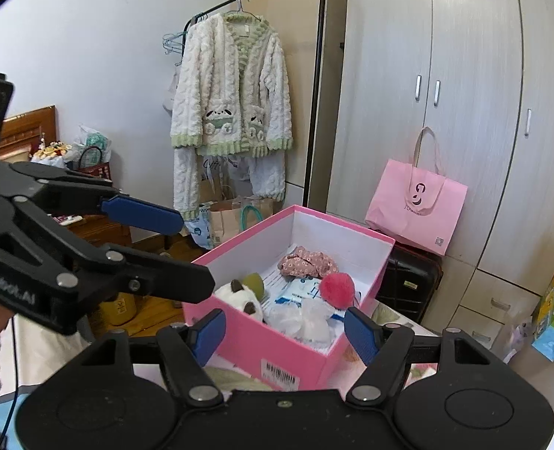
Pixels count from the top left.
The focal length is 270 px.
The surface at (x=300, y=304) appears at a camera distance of 0.417 m.
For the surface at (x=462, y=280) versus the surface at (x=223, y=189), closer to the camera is the surface at (x=462, y=280).
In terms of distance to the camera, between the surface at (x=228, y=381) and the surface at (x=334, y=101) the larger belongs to the surface at (x=334, y=101).
